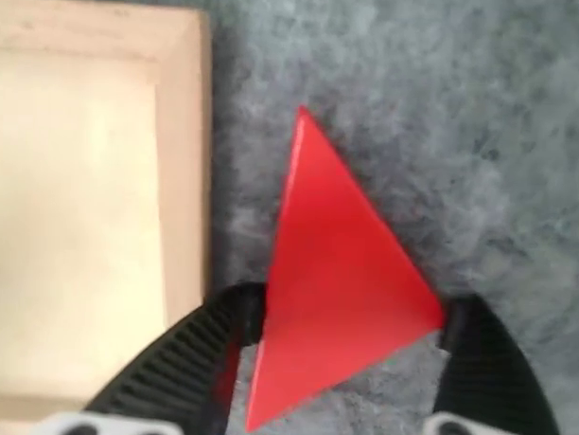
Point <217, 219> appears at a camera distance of 4.3in.
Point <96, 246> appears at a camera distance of 4.5in.
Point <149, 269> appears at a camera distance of 4.6in.
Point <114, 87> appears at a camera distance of 3.8in.
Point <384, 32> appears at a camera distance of 3.6in.
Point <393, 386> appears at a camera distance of 5.1in.
